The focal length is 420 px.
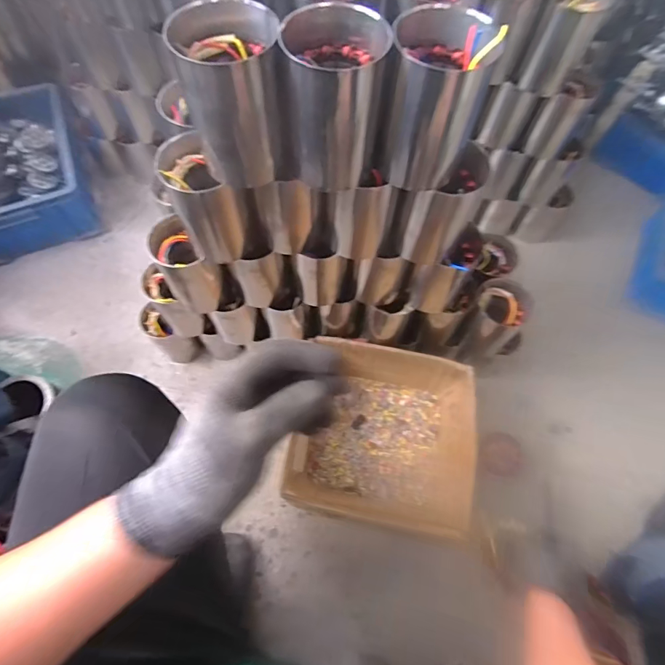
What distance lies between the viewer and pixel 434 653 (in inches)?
26.82

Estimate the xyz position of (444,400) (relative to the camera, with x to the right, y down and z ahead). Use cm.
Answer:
(21.9, 13.3, 82.0)

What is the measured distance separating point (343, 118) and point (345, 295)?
0.324m

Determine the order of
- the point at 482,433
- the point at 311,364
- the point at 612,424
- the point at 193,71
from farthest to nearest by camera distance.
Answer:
the point at 482,433 → the point at 612,424 → the point at 193,71 → the point at 311,364

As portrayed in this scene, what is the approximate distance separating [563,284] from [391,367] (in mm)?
550

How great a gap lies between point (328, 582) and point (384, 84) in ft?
2.413

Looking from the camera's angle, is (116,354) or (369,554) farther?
(116,354)

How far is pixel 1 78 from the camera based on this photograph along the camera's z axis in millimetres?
1100

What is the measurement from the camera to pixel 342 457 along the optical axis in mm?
802

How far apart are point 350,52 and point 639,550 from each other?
2.818ft

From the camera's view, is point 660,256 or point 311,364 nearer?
point 311,364

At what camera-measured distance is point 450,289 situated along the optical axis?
25.07 inches

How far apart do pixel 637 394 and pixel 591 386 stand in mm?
83

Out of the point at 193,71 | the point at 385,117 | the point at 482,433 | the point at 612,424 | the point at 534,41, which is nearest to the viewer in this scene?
the point at 193,71

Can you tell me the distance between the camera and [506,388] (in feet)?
3.415

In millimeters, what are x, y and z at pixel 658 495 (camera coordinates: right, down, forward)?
(607, 304, 782)

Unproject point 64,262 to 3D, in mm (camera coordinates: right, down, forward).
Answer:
(-616, -161, 966)

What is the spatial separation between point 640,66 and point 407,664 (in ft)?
4.630

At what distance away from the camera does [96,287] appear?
96.0 centimetres

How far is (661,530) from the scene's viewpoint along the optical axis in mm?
723

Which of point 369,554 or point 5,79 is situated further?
point 5,79

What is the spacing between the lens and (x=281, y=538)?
751 millimetres

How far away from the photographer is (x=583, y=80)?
0.739 meters
